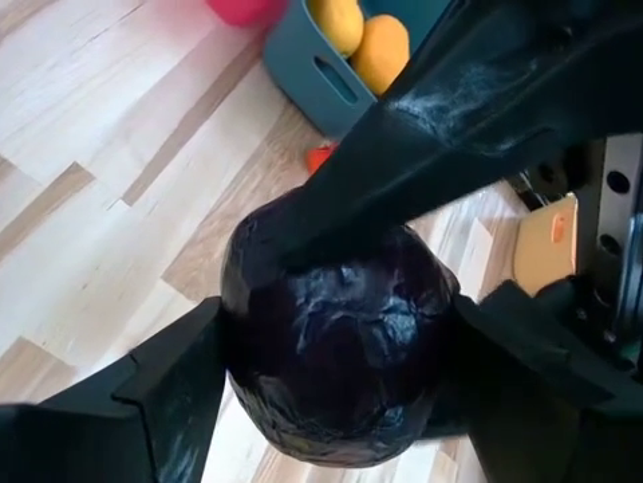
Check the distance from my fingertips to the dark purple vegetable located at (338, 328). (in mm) 25
